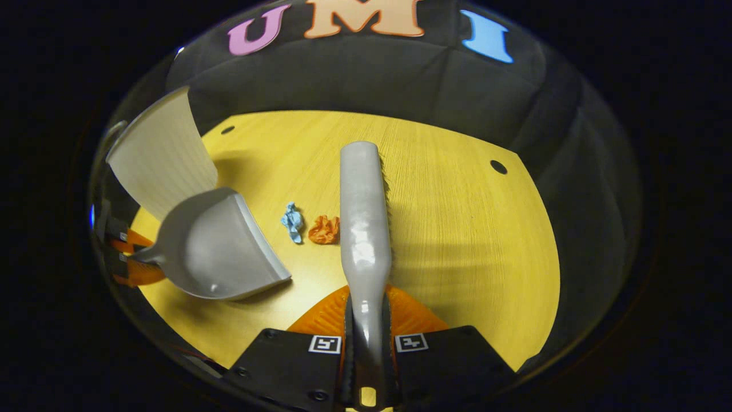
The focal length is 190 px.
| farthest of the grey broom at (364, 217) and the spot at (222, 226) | the spot at (222, 226) |
